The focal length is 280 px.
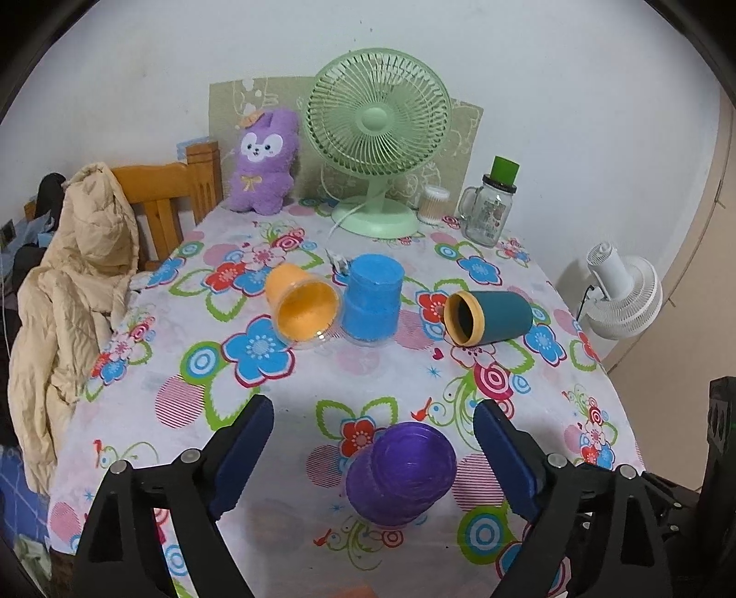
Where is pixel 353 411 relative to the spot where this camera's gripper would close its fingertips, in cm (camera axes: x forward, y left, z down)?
(12.1, 1.6, 4.8)

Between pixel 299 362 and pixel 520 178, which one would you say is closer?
pixel 299 362

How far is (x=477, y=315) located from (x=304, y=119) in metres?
0.370

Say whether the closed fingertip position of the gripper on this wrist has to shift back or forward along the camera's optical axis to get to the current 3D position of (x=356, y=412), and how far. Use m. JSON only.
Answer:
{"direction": "forward", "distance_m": 0.120}

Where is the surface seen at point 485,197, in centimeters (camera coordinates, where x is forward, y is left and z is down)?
(48.7, -22.6, -24.3)

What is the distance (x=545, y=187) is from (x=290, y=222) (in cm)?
63.4

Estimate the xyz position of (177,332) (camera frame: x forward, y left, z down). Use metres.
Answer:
(0.278, 0.229, 0.014)

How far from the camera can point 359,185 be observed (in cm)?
59.0

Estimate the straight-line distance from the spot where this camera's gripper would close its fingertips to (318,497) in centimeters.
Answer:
12.6

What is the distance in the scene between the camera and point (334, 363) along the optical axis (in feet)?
0.943

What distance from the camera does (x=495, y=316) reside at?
30.2 centimetres

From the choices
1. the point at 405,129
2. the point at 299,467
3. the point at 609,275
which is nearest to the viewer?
the point at 299,467

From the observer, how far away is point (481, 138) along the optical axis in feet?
1.655

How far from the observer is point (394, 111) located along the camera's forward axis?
1.012ft

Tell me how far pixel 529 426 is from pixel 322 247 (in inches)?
15.40

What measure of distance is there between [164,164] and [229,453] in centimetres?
75.2

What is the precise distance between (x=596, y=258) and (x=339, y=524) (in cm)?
81.9

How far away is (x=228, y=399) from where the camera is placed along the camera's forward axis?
23.7 centimetres

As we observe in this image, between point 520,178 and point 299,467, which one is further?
point 520,178

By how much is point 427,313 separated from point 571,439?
9.67 inches

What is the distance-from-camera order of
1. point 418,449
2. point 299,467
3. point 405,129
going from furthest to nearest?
point 405,129
point 299,467
point 418,449

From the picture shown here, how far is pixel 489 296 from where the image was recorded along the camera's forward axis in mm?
315

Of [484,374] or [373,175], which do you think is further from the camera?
[373,175]

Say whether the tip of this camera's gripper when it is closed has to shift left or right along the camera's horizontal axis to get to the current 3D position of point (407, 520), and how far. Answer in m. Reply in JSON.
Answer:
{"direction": "right", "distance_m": 0.027}

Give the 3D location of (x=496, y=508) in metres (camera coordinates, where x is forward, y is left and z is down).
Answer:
(0.193, -0.111, 0.165)

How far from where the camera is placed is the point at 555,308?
0.428 m

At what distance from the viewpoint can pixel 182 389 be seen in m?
0.230
